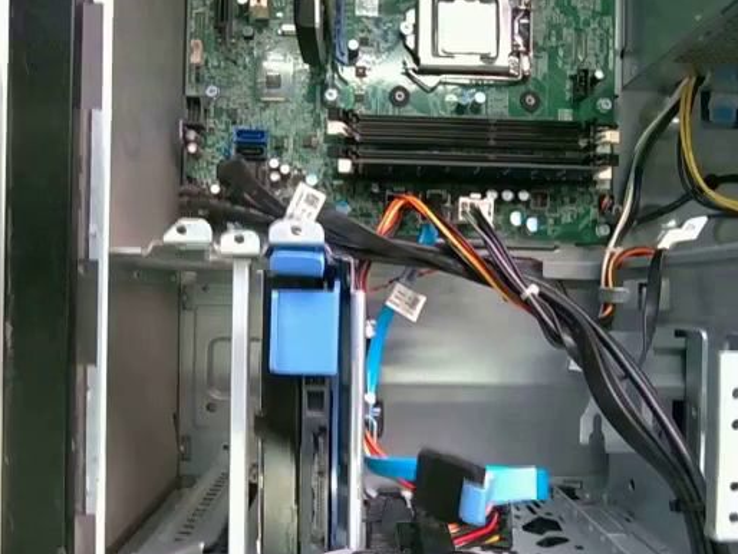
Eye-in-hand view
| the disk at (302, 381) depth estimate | 18 cm |
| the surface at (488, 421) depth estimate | 34 cm |
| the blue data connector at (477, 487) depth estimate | 13 cm |
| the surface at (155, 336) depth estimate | 28 cm |
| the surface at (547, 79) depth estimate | 33 cm |
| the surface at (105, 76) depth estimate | 17 cm |
